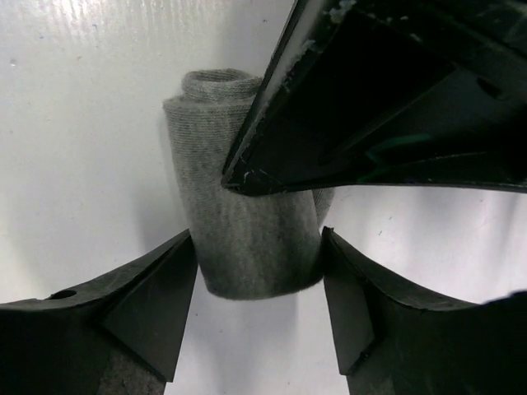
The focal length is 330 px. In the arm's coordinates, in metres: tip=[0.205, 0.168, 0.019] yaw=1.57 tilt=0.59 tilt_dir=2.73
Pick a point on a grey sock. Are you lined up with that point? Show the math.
Grey sock: at (257, 244)
Spot straight below the gripper: (258, 235)
Offset right in the image ~ -0.006 m
Offset up in the image ~ 0.011 m (measured parallel to the ground, though from here the point appears below the landing spot)
Image right, in the arm's axes = (cos(yaw), sin(yaw)) = (cos(1.57), sin(1.57)) = (0.001, 1.000)
Image up, in the arm's axes = (-sin(yaw), cos(yaw)) = (-1.000, 0.001)
Move = offset right * image right + offset up * image up = -0.006 * (0.001, 1.000) + 0.011 * (-1.000, 0.001) = (-0.011, -0.006) m
New position = tip + move = (0.205, 0.168) + (-0.011, -0.006) = (0.194, 0.162) m
Length of the move = sqrt((-0.011)**2 + (-0.006)**2) = 0.013 m
Lined up (within 0.02 m)? 0.013 < 0.02, so yes
